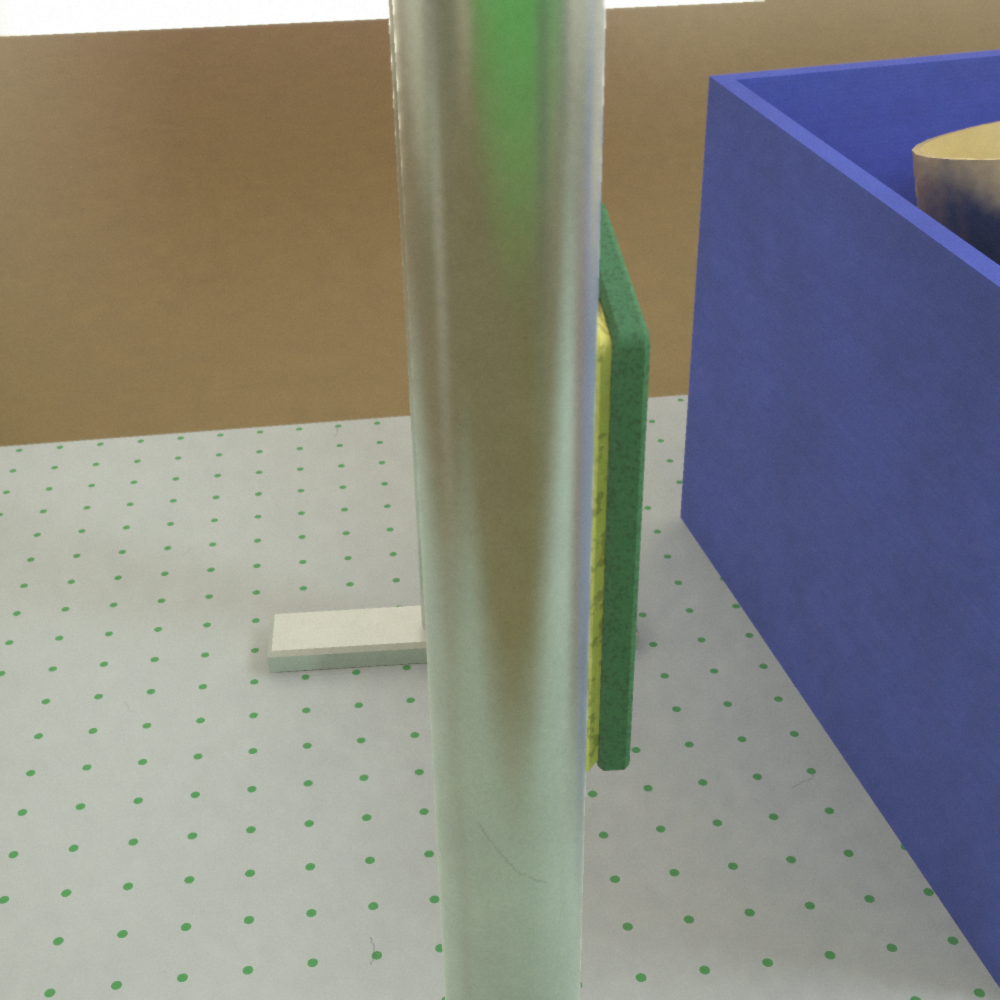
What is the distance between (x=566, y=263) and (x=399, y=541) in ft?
1.677

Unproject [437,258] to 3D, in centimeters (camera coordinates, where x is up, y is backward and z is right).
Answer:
(3.2, -18.8, -0.8)

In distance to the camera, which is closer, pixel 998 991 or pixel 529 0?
pixel 529 0

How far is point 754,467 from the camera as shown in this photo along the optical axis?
605 millimetres

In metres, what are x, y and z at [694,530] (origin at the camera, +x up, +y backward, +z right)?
(-0.015, -0.691, 0.095)

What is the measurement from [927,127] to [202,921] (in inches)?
17.48

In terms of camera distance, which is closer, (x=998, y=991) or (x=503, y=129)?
(x=503, y=129)

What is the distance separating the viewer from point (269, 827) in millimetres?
533

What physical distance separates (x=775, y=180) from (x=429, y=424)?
14.76 inches

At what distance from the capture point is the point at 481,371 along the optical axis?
0.194 metres

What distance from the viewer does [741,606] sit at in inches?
25.37

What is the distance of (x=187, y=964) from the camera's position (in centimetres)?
48.0

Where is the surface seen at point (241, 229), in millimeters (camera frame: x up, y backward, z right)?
(608, -3179, -581)

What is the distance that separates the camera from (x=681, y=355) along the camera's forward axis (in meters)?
2.622

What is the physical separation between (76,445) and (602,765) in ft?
1.876

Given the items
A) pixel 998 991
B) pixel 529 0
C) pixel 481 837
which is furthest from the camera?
pixel 998 991

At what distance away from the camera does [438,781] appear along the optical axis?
9.65 inches

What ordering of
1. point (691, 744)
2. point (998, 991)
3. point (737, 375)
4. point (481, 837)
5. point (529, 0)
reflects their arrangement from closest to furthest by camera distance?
1. point (529, 0)
2. point (481, 837)
3. point (998, 991)
4. point (691, 744)
5. point (737, 375)

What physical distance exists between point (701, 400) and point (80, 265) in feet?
8.533

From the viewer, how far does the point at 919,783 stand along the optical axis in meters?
0.501

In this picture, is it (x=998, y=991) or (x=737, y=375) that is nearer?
(x=998, y=991)

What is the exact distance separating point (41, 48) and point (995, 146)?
4448 mm

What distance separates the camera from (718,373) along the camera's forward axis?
63.0 cm
